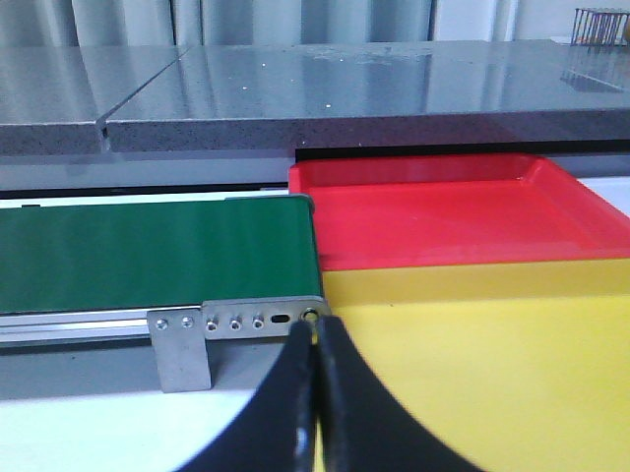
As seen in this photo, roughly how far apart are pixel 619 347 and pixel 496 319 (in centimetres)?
8.5

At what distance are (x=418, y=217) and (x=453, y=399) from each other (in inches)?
10.11

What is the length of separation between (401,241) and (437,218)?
2.67 inches

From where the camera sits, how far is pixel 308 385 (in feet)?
0.27

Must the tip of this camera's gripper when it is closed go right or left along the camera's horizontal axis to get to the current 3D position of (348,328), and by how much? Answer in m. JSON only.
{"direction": "right", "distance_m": 0.026}

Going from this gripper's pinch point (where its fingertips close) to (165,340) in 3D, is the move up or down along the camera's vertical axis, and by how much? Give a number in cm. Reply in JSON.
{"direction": "down", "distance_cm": 4.2}

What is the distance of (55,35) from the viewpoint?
1125 millimetres

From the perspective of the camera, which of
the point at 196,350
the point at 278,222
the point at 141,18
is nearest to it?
the point at 196,350

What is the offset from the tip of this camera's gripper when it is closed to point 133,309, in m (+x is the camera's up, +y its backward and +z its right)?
(-0.020, -0.185, -0.113)

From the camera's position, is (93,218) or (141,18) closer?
(93,218)

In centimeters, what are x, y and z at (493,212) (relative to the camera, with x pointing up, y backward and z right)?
(1.3, -54.9, 20.5)

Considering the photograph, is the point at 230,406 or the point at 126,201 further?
the point at 126,201

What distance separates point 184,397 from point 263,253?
4.36 inches

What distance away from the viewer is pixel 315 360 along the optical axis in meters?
0.09

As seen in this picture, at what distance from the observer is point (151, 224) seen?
39.6cm

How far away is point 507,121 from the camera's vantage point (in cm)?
58.4

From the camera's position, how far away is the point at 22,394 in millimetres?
331

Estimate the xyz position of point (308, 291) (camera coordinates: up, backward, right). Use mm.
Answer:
(-43, -311, -2)

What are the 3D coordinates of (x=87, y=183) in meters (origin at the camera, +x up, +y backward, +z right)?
(0.052, -0.617, -0.284)

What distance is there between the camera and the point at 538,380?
33.1cm

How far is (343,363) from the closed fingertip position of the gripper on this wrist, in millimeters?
28

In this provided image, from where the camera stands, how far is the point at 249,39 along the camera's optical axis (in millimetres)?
1188

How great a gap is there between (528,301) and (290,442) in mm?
387

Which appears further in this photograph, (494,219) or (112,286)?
(494,219)

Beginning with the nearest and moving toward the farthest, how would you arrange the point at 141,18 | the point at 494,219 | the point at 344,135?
the point at 494,219, the point at 344,135, the point at 141,18

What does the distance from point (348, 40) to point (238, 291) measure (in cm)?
105.4

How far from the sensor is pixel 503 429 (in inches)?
11.71
